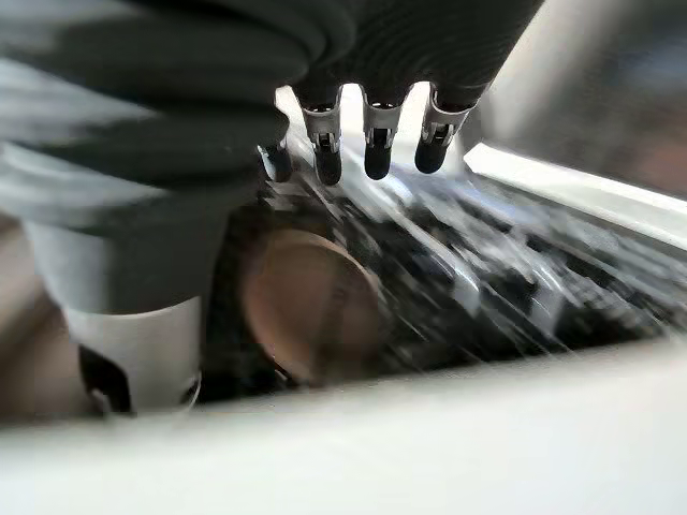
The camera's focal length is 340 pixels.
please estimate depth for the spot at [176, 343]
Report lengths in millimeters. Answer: 92 millimeters from the camera.
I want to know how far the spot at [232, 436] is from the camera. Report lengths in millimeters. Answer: Maybe 116 millimeters.
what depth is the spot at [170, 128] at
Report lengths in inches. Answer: The camera is 2.2 inches from the spot at [170, 128].
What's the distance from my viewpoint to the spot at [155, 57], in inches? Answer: I'd estimate 1.9 inches.
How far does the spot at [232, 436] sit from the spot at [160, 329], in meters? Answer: Somewhere around 0.054 meters.
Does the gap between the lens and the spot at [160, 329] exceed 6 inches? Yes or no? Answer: No.
